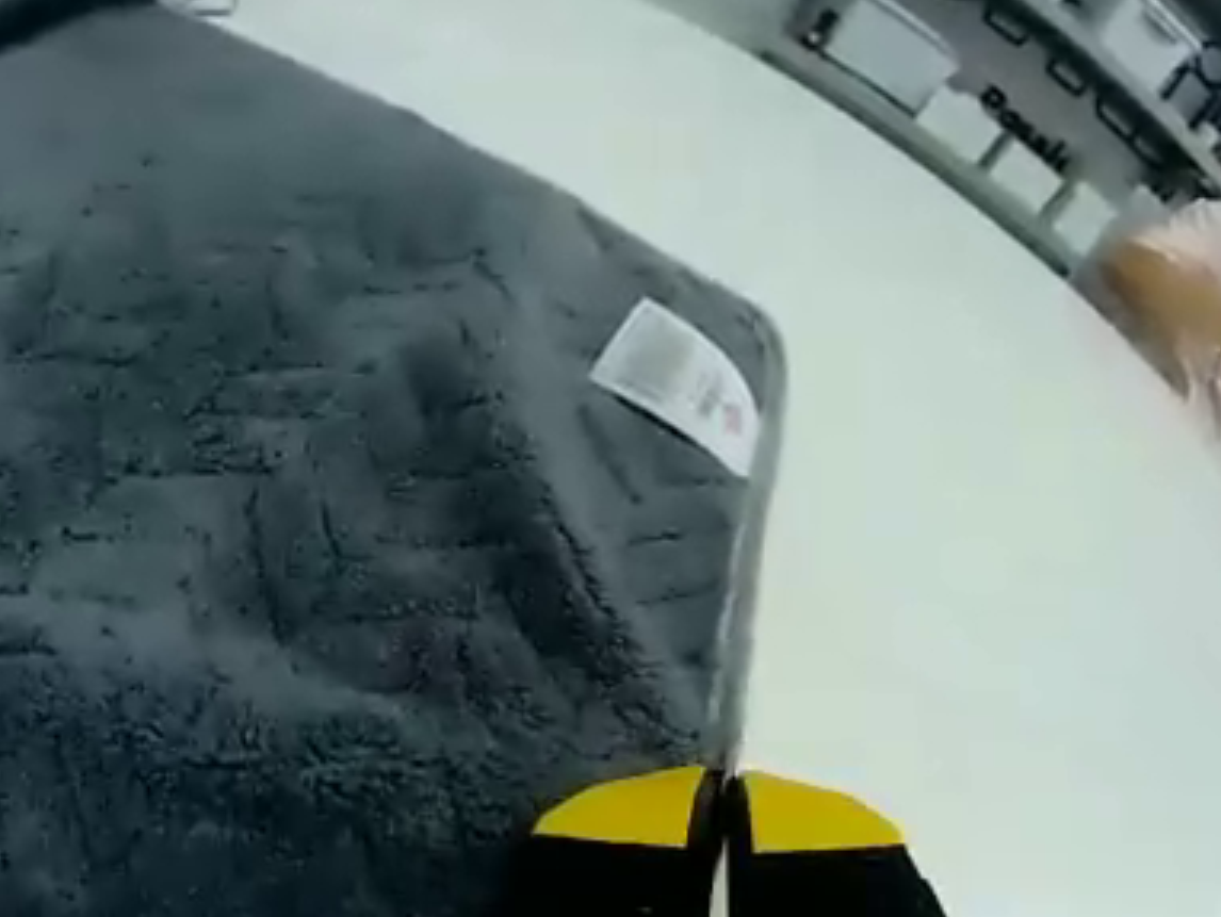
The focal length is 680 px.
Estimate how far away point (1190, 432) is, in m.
0.723
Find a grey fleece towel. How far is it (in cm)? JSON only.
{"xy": [183, 554], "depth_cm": 9.6}
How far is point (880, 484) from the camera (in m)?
0.222
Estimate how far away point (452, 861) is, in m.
0.089
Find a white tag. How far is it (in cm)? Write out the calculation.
Location: (656, 362)
Opposite edges: (613, 334), (759, 428)
Apparent size = √((759 − 613)² + (428 − 334)²) = 174 px
Real size ≈ 5.0 cm
Depth = focal length × real size ÷ apparent size = 680 × 5.0 ÷ 174 = 19.5 cm
